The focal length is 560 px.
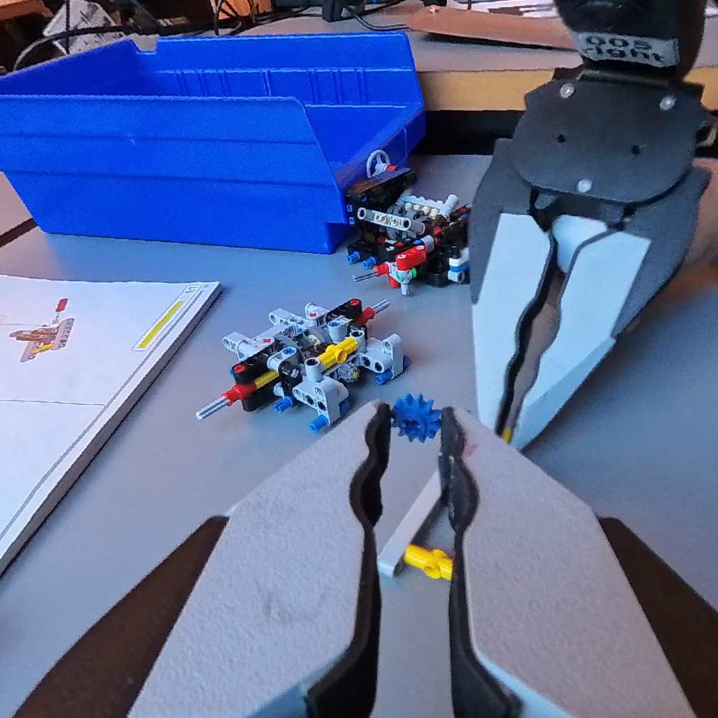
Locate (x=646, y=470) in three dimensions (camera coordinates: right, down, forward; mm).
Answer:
(125, 48, 225)

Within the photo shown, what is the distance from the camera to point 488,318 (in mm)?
242

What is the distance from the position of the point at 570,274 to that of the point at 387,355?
0.325 feet

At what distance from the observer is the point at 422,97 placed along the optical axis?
1.788ft

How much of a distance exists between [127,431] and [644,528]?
9.70 inches

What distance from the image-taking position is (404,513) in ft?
0.738

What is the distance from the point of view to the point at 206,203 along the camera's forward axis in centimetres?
44.7

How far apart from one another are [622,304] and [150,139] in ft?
1.116

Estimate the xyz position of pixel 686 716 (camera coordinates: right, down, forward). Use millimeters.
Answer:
(38, 41, 54)

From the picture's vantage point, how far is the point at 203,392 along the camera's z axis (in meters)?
0.315

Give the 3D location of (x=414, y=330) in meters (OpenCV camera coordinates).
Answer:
(0.035, -0.013, 0.340)

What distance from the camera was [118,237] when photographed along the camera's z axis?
504mm

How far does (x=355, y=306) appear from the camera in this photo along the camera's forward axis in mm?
322

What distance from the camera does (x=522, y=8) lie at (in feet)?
2.592

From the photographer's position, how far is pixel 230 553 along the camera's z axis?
0.283 feet
